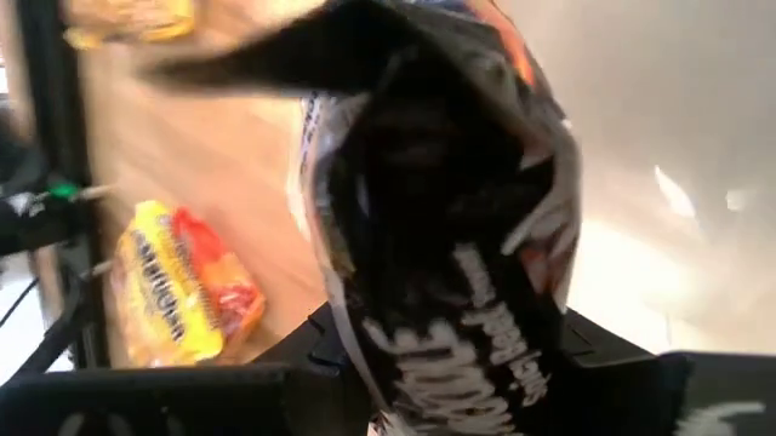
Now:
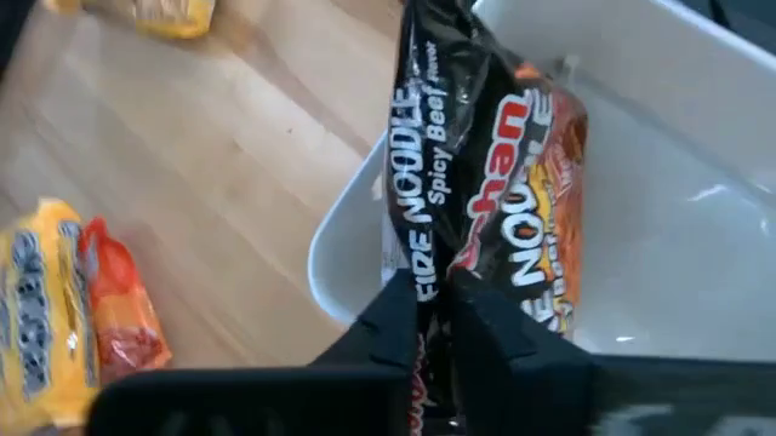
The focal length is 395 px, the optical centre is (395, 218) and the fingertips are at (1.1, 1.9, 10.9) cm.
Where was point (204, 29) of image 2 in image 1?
[194, 23]
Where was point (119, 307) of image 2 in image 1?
[216, 271]
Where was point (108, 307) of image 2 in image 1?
[208, 272]
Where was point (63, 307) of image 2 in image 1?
[178, 279]
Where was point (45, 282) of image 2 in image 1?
[161, 264]
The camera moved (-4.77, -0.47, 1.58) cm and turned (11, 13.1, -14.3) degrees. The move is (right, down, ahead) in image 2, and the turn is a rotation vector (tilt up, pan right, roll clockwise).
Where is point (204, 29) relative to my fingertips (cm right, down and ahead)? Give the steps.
Match in image 1: (194, 23)
Lens distortion: small
Corrected for the turn = (194, 23) rotated by (-11, -13.1, 14.3) degrees = (141, 35)
Parallax in x = 141 - 204 = -63 px
Pixels from centre = 141 - 395 = -254 px
Depth = (focal length * move right - pixels from centre * move ahead) / parallax = (395 * (-4.77) - (-254) * 1.58) / (-63) = (-1884.15 - (-401.32)) / (-63) = -1482.83 / (-63) = 23.5 cm
Right of the camera ~ -11.5 cm
Down from the camera ~ -11.4 cm
Offset = (right, down, depth) - fingertips = (-11.5, -11.4, 23.5) - (1.1, 1.9, 10.9) = (-12.6, -13.3, 12.6) cm
Between the fingers? no
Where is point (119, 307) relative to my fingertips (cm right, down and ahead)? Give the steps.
Match in image 1: (216, 271)
Lens distortion: small
Corrected for the turn = (216, 271) rotated by (-11, -13.1, 14.3) degrees = (63, 297)
Parallax in x = 63 - 119 = -56 px
Pixels from centre = 63 - 395 = -332 px
Depth = (focal length * move right - pixels from centre * move ahead) / parallax = (395 * (-4.77) - (-332) * 1.58) / (-56) = (-1884.15 - (-524.56)) / (-56) = -1359.59 / (-56) = 24.3 cm
Right of the camera ~ -17.2 cm
Down from the camera ~ 5.5 cm
Offset = (right, down, depth) - fingertips = (-17.2, 5.5, 24.3) - (1.1, 1.9, 10.9) = (-18.3, 3.6, 13.4) cm
Between the fingers? no
